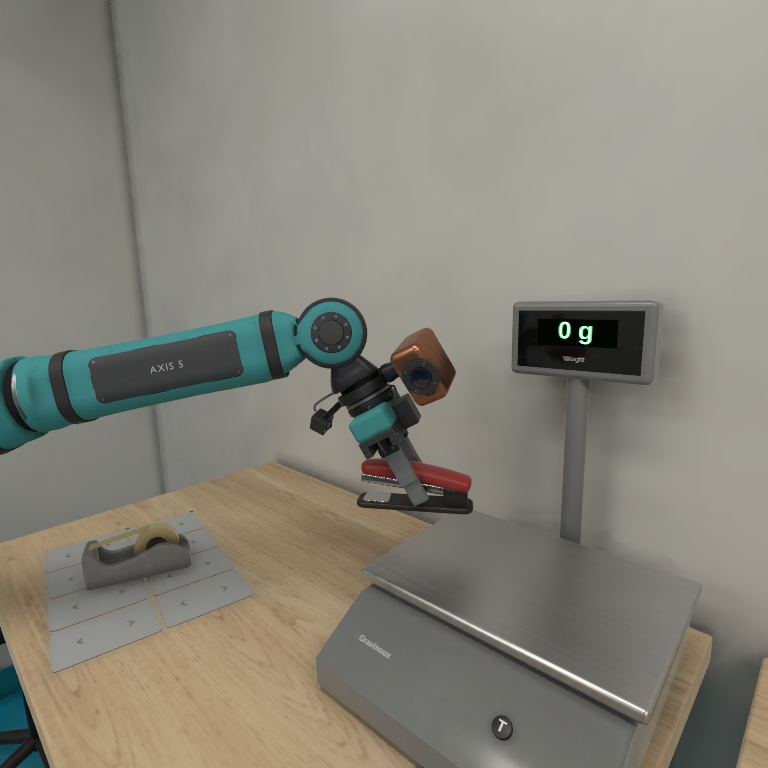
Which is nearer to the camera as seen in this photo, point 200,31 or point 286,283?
point 286,283

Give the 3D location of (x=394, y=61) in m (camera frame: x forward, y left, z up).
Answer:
(0.833, -0.018, 0.564)

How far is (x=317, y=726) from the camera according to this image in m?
0.49

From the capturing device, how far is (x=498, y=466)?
2.639 feet

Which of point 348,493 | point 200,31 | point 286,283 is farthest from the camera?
point 200,31

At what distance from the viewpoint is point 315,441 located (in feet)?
3.81

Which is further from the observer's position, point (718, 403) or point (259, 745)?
point (718, 403)

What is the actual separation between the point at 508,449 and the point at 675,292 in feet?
1.10

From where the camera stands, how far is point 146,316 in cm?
180.8

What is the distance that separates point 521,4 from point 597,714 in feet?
2.79

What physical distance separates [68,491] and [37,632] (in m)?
1.25

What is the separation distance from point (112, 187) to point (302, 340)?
156.8 centimetres

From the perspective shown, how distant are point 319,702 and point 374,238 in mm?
753

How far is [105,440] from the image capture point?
1765 mm

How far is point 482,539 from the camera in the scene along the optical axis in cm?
64.3

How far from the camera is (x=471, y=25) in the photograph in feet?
2.38

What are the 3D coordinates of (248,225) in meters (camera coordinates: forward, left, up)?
(1.230, 0.350, 0.409)

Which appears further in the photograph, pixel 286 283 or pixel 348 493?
pixel 286 283

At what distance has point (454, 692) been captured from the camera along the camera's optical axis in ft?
1.46

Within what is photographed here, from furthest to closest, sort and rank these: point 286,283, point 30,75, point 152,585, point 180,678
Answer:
point 30,75 > point 286,283 > point 152,585 > point 180,678

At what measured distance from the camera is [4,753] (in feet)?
4.65

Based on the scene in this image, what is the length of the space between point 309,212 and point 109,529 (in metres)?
0.77

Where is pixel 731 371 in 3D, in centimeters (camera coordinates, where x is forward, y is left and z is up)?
(56.0, -40.8, 1.5)
